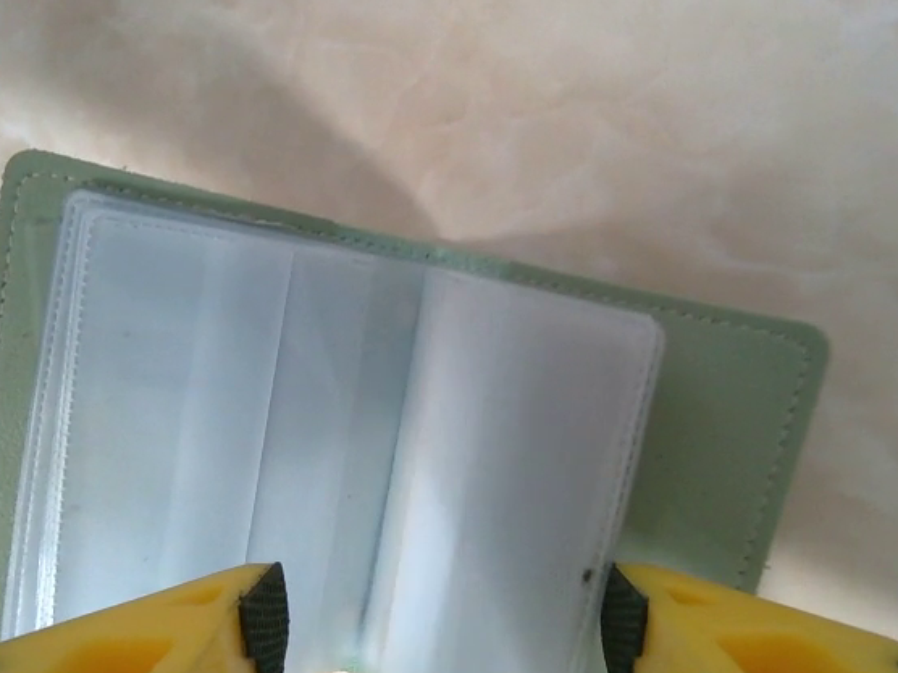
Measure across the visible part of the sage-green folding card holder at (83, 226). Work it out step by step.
Real size ~ 9.7 cm
Edge pixels: (347, 667), (419, 244)
Size in pixels = sqrt((419 - 347)**2 + (667 - 244)**2) = 429 px
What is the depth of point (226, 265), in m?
0.113
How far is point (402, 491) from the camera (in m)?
0.128
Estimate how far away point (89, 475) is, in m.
0.113
